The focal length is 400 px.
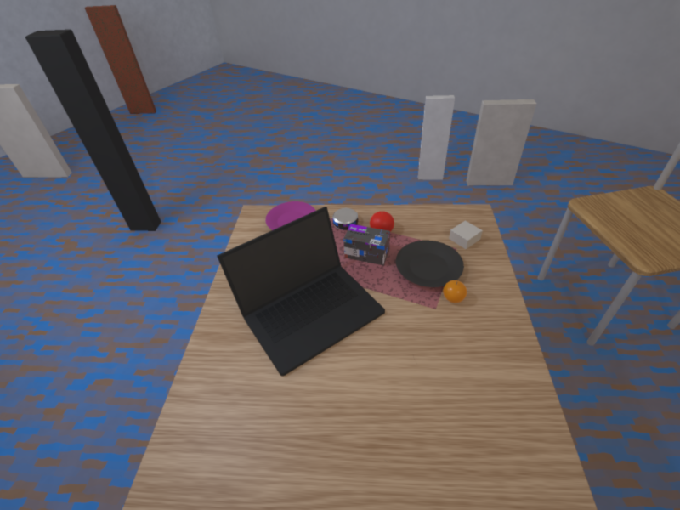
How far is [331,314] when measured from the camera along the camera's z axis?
1057 mm

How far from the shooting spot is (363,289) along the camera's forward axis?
1.114 meters

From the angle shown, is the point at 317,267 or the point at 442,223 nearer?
the point at 317,267

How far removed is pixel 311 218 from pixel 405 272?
0.317 m

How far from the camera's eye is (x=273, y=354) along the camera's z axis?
97.7 cm

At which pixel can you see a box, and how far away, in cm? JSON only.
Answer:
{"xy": [366, 244], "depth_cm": 115.7}

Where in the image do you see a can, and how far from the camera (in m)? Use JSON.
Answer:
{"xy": [344, 218], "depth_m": 1.312}

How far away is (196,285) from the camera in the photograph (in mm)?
2029

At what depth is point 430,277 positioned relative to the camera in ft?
3.754

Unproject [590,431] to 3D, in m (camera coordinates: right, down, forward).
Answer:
(0.892, 0.629, 1.409)

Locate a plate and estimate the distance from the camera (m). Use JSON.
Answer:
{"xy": [429, 263], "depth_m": 1.184}

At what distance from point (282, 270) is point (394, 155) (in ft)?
6.628

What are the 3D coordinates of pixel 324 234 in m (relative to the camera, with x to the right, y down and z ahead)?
(-0.044, -0.059, 1.114)

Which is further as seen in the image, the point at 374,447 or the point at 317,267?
the point at 317,267

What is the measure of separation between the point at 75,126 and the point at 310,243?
1572 mm

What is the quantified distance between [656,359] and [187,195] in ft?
8.686

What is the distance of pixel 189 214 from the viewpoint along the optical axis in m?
2.472

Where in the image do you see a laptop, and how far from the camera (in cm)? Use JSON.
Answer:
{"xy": [297, 291], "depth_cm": 112.3}

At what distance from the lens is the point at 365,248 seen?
1.171m

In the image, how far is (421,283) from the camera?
1113 millimetres

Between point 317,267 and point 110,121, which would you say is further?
point 110,121
